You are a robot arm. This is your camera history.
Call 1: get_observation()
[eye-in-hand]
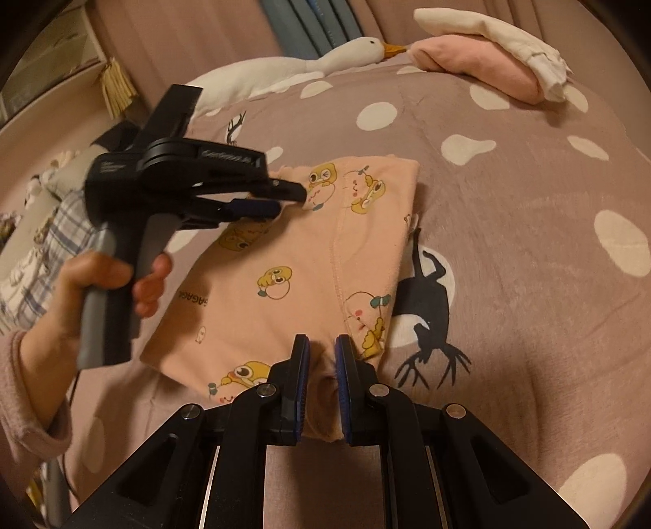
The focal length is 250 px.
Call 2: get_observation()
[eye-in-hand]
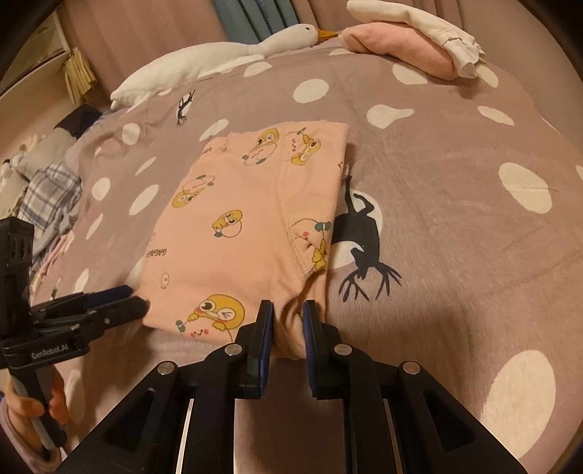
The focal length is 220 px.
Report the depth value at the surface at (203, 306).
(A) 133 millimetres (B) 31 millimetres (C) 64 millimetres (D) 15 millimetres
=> A
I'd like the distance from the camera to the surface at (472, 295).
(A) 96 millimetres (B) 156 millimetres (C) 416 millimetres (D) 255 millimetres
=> A
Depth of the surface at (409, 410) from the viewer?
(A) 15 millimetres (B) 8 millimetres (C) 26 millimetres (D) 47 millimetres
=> D
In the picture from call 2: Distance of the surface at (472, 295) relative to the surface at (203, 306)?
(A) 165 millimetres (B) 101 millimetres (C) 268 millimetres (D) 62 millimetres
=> A
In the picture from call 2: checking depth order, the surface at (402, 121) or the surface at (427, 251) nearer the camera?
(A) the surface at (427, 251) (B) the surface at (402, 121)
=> A
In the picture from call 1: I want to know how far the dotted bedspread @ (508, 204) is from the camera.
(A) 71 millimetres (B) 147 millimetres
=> B
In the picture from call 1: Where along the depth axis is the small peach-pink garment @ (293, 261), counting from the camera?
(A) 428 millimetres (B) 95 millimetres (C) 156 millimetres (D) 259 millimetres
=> C
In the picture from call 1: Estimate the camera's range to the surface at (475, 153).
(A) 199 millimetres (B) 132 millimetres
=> A
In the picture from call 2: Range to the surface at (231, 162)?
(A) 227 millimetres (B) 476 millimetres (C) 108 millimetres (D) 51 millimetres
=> A
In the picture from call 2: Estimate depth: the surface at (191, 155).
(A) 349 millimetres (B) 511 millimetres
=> A
